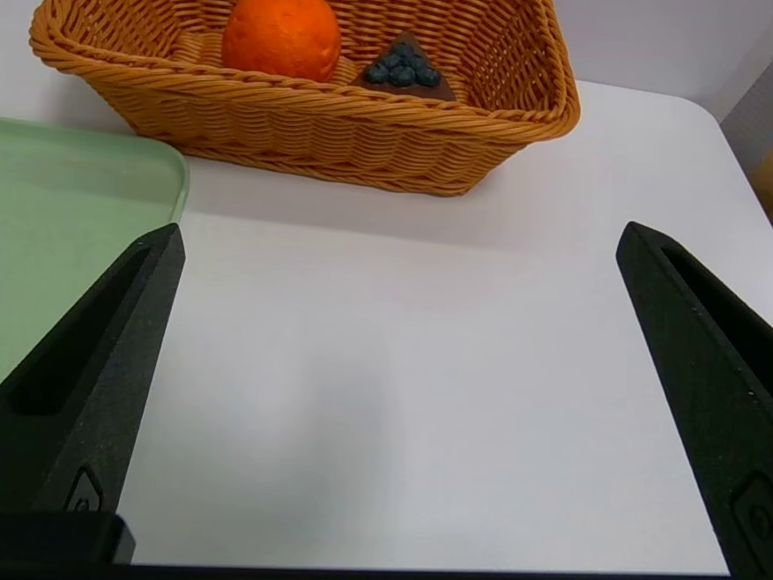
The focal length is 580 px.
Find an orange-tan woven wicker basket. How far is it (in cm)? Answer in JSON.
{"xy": [130, 14], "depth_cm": 38.0}
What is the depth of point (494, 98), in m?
0.406
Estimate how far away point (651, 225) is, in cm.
39.8
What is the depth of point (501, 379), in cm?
30.3
